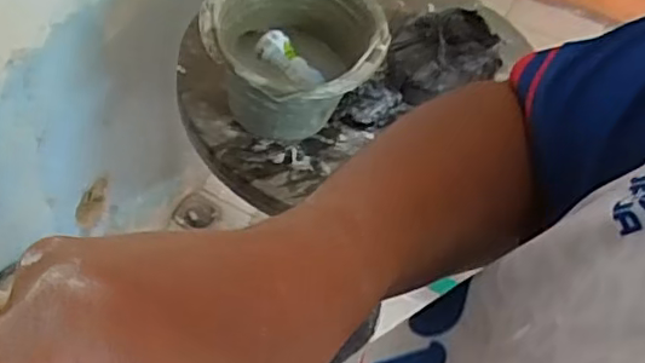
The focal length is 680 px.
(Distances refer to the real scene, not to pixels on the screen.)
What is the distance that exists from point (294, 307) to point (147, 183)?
53.48 inches

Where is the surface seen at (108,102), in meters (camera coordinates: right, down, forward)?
(-0.396, -0.147, 1.202)

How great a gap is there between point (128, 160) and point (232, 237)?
3.988 feet

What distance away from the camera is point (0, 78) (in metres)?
0.921

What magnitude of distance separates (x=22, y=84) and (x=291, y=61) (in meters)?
0.406

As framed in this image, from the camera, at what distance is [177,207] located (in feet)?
5.908

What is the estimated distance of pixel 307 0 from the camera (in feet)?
3.433

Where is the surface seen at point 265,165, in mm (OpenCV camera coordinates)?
(-87, -23, 987)

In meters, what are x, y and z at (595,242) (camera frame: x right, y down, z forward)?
(0.090, 0.021, 0.253)

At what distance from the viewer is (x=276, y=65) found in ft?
3.318

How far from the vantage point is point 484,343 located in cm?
28.0

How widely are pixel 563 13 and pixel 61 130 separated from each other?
182.7 cm

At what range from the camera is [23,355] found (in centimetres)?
15.9

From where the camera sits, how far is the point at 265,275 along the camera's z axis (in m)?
0.201

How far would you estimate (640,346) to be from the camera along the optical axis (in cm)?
21.7

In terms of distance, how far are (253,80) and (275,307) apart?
68.4 centimetres

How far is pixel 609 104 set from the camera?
31.1cm
